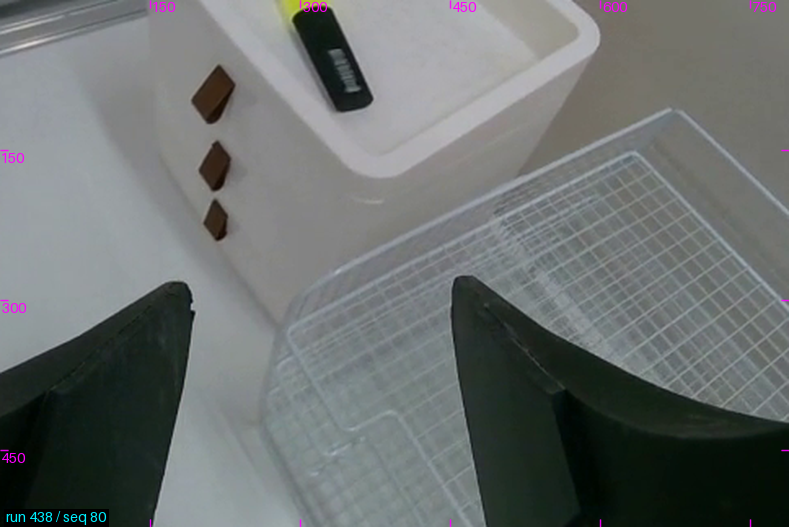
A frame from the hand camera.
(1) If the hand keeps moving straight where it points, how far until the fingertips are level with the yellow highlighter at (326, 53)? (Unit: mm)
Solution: Roughly 235 millimetres.
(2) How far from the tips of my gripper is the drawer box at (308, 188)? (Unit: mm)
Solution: Roughly 240 millimetres.
